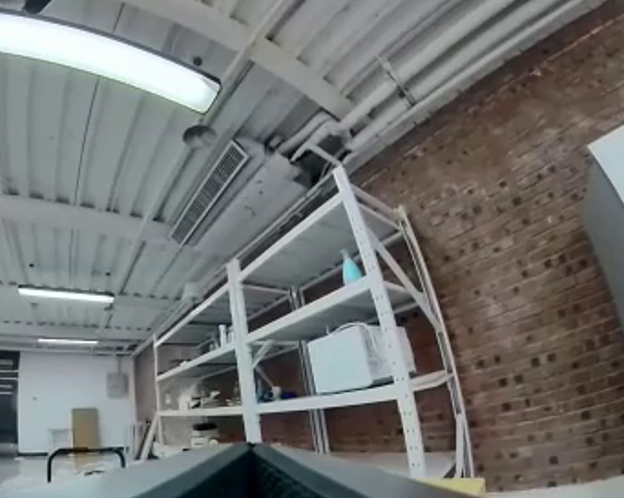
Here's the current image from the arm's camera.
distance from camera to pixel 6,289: 2.31 metres
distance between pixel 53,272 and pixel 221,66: 3.19 metres
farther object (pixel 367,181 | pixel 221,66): pixel 367,181
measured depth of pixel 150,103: 1.54 metres
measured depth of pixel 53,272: 2.57 metres
